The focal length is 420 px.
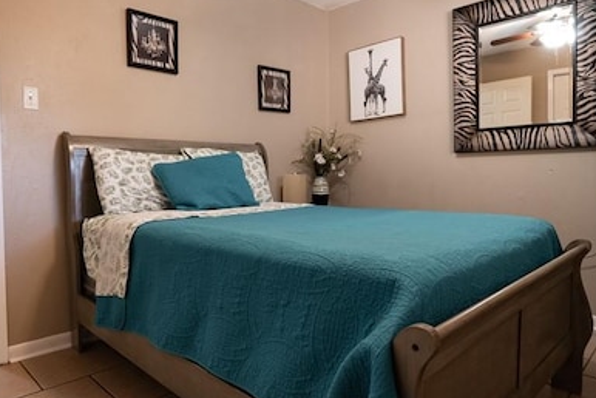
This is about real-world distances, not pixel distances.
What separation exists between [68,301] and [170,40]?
5.57 ft

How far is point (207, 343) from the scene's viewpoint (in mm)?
1280

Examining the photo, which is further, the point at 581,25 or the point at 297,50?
the point at 297,50

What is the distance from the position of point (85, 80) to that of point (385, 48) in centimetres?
224

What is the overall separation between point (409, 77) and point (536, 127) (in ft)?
3.18

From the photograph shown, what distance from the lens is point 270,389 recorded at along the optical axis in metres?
1.07

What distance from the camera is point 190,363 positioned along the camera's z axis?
138cm

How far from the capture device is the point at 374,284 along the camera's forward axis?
95cm

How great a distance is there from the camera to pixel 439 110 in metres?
3.13

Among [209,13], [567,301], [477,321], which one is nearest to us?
[477,321]

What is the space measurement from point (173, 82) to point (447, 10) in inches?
78.6

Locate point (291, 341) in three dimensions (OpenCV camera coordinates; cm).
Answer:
(-2, 36, 105)

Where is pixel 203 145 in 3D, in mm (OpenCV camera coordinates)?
(-656, -364, 2808)

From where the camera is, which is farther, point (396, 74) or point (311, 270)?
point (396, 74)

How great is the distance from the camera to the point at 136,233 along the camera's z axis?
1.72 meters

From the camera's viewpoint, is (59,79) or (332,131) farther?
(332,131)

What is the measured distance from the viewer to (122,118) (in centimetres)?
245

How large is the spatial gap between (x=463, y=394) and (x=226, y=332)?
2.12 ft

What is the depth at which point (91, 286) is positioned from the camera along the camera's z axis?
2071 mm

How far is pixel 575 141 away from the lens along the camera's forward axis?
257 cm

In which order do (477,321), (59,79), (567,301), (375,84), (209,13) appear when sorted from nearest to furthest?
(477,321), (567,301), (59,79), (209,13), (375,84)

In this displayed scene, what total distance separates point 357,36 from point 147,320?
2.93 metres

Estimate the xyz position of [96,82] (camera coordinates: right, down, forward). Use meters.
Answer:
(-1.17, -0.67, 2.34)
